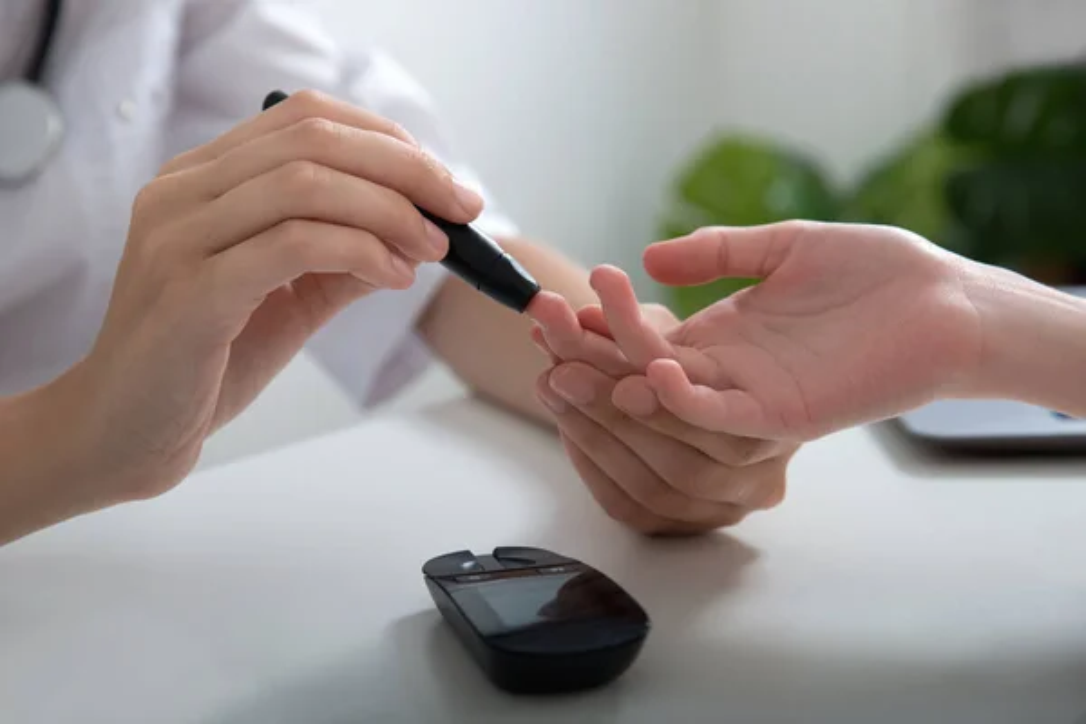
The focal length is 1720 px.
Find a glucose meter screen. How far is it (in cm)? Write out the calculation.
Pixel: (545, 600)
Endpoints: (460, 603), (628, 598)
Size in pixels = sqrt((628 - 460)**2 + (603 - 598)**2) = 168 px
True size ~ 4.8 cm
Depth = focal length * true size / size in pixels = 1720 * 4.8 / 168 = 49.1 cm
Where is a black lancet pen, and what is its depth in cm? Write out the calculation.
Pixel: (475, 254)
Endpoints: (268, 95), (529, 301)
Size in pixels = sqrt((529 - 268)**2 + (301 - 95)**2) = 333 px
True size ~ 10.7 cm
Depth = focal length * true size / size in pixels = 1720 * 10.7 / 333 = 55.3 cm
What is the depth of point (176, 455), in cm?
56.9
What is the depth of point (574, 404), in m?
0.570
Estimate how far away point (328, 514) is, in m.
0.607
